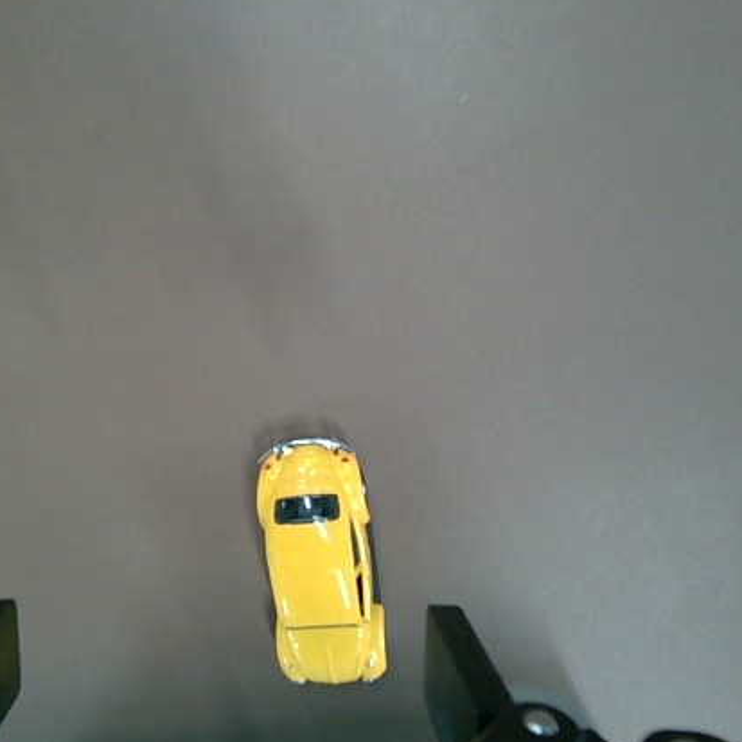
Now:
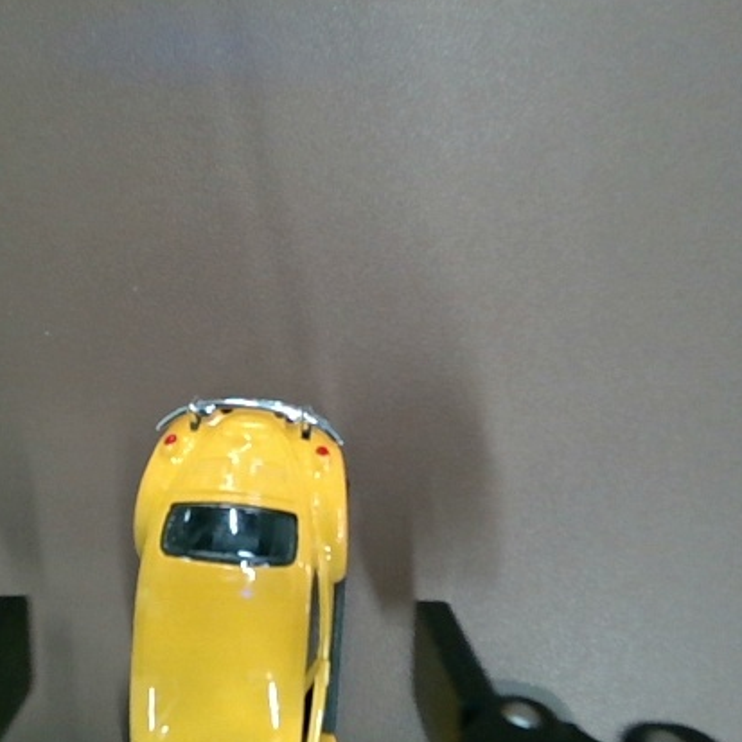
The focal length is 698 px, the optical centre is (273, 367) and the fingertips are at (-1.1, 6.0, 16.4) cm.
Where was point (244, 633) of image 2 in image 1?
[322, 556]
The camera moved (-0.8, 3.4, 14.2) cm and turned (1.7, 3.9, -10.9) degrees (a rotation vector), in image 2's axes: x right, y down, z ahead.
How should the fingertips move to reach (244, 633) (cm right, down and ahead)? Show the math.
Match in image 1: (322, 556)
Lens distortion: small
Corrected for the turn = (322, 556) rotated by (-1.7, -3.9, 10.9) degrees = (236, 580)
Shift in y = 580 − 633 = -53 px
Pixels from centre = 580 − 367 = 213 px
Depth = (focal length × move down − pixels from centre × move ahead) ÷ shift = (698 × 3.4 − 213 × 14.2) ÷ (-53) = (2373.2 − 3024.6) ÷ (-53) = -651.4 ÷ (-53) = 12.3 cm
Right of the camera = (x − centre x) × depth ÷ focal length = (244 − 273) × 12.3 ÷ 698 = -0.5 cm
Down from the camera = (y − centre y) × depth ÷ focal length = (633 − 367) × 12.3 ÷ 698 = 4.7 cm
From the fingertips = (right, down, depth) − fingertips = (-0.5, 4.7, 12.3) − (-1.1, 6.0, 16.4) = (0.6, -1.3, -4.1) cm
Between the fingers? maybe
